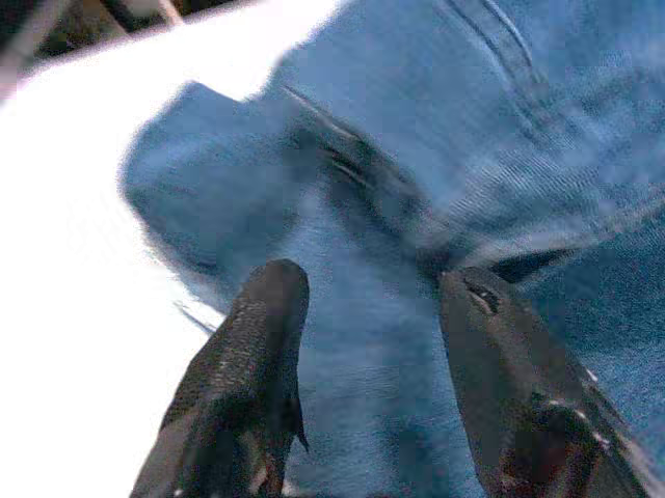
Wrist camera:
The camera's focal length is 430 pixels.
camera to pixel [556, 470] distance pls ~6.0 cm
Pick the nearer of pixel [333, 221] and the table at [73, 259]. pixel [333, 221]
which one is more distant pixel [350, 264] or pixel [486, 344] pixel [350, 264]
How much farther away does pixel [101, 306] sit than pixel [532, 363]? ~20.3 cm
Work out how far pixel [482, 469] is from the camera's viewpoint. ~7.3 cm
Checking: how far is pixel [482, 469] from the table at [73, 259]? ~32.1 cm
